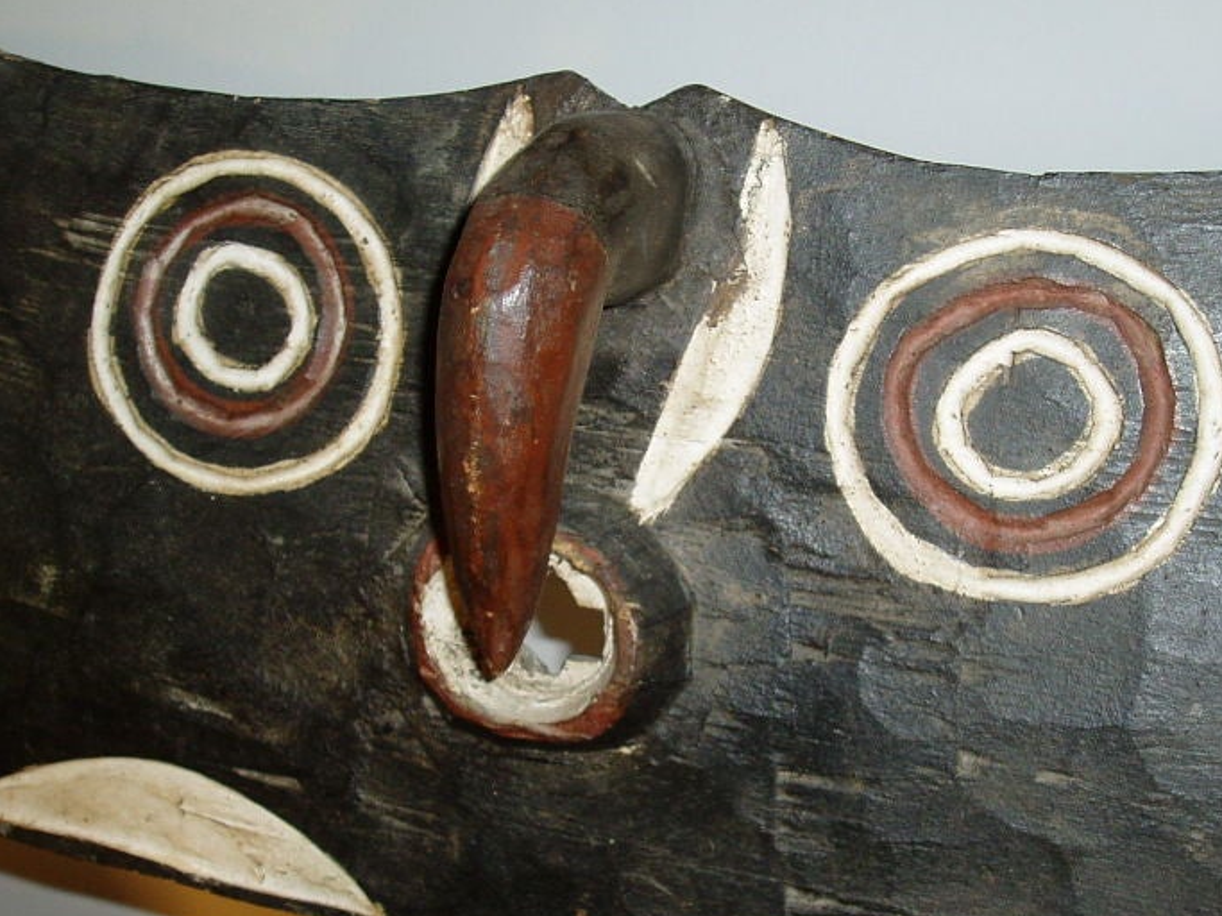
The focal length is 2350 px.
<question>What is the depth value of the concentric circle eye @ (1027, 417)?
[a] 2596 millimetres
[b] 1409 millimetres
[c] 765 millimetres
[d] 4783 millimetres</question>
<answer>[c]</answer>
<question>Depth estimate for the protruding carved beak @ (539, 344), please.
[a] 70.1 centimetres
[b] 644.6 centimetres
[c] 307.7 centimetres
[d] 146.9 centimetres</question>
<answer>[a]</answer>
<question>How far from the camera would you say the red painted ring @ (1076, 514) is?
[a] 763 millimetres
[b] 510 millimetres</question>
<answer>[a]</answer>
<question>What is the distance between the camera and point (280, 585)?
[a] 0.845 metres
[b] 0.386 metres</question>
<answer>[a]</answer>
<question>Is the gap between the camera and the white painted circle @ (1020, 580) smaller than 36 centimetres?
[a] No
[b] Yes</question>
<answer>[a]</answer>
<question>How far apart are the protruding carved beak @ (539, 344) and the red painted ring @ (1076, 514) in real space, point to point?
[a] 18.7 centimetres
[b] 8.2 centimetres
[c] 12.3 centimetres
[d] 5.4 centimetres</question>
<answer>[a]</answer>
